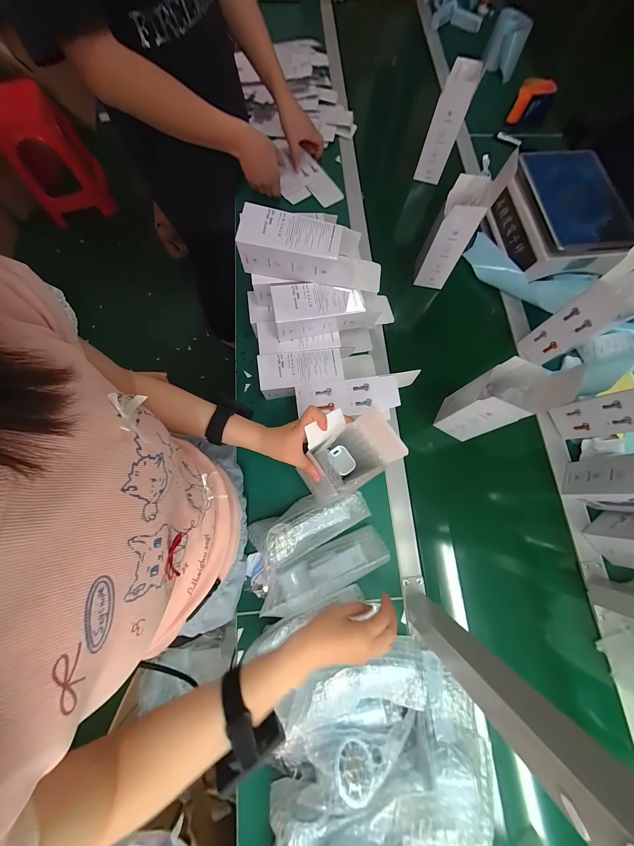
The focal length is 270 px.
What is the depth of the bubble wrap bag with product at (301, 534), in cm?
47.7
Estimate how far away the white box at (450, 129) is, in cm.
66.0
